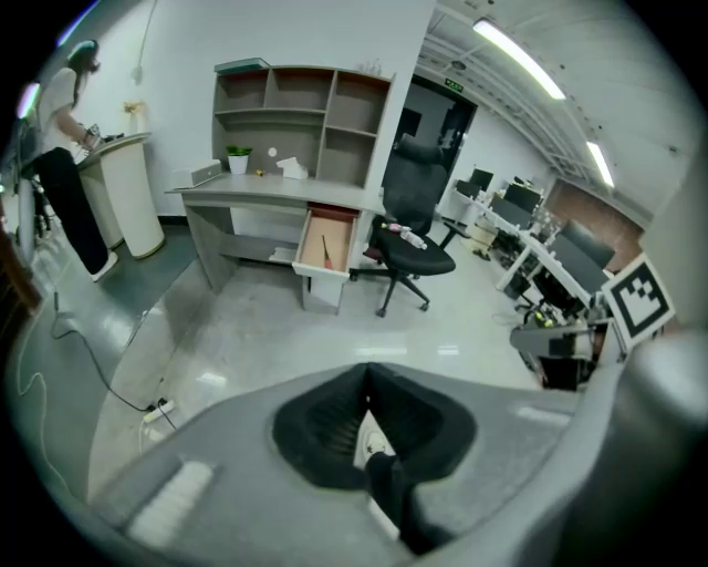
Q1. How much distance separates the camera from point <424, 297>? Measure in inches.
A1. 49.3 inches

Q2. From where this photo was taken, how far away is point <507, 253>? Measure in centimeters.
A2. 324.1 centimeters

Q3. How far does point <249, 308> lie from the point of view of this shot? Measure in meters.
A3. 0.941 meters

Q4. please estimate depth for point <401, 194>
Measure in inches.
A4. 44.9 inches

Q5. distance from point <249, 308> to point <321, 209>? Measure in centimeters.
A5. 78.2 centimeters

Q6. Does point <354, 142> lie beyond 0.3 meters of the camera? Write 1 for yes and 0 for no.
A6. 1

